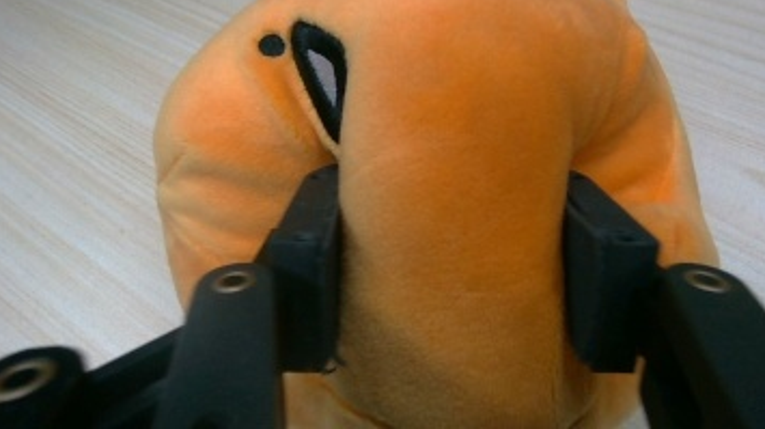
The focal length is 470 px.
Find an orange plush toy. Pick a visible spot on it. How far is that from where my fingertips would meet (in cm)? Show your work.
Where the fingertips would meet: at (438, 206), depth ≈ 11.2 cm
Orange plush toy: at (442, 67), depth ≈ 8.0 cm
Ahead = object depth - fingertip depth = 8.0 - 11.2 = -3.2 cm
Right of the fingertips ≈ -0.2 cm
Down from the fingertips ≈ -2.6 cm
Straight-line distance = √(ahead² + right² + down²) = √((-3.2)² + (-0.2)² + (-2.6)²) = 4.1 cm
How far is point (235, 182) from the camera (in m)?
0.101
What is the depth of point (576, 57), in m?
0.089
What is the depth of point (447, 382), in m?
0.079
